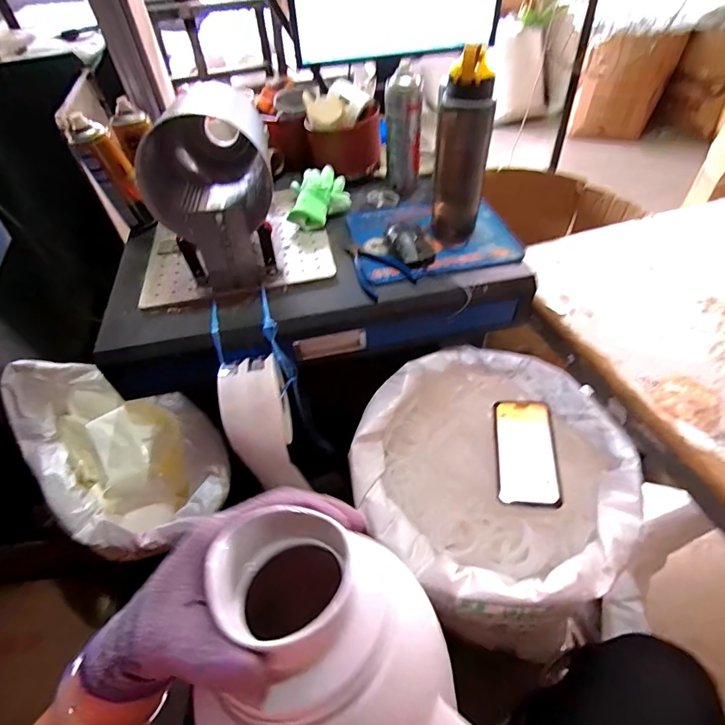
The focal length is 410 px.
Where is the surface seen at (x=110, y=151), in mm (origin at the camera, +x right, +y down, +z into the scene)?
(-404, -338, 655)

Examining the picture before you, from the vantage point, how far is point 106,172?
65.6 centimetres

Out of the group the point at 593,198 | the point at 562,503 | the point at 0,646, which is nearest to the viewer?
the point at 562,503

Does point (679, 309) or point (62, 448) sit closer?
point (679, 309)

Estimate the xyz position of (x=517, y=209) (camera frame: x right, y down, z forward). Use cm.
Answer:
(56.1, -55.3, 149.1)

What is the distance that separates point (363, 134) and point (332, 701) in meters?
0.852

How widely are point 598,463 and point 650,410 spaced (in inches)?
3.91

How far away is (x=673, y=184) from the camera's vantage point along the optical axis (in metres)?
2.089

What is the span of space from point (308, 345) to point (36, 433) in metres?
0.534

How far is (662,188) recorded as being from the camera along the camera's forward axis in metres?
2.100

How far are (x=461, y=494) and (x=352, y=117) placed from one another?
2.222 feet

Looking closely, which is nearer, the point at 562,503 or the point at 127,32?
the point at 562,503

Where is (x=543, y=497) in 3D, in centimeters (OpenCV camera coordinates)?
(24.5, 18.3, 56.1)

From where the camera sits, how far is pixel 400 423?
671mm

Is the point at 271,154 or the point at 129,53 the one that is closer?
the point at 129,53

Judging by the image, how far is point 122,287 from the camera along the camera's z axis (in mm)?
618

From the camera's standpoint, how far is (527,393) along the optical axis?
662 mm

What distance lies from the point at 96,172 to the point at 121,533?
59.9 cm

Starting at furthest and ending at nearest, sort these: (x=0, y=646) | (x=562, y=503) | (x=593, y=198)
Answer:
(x=593, y=198), (x=0, y=646), (x=562, y=503)

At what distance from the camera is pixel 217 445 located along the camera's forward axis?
0.761 metres

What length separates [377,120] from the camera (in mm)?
785

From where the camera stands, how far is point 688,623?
0.675m

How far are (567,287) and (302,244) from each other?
0.455 m
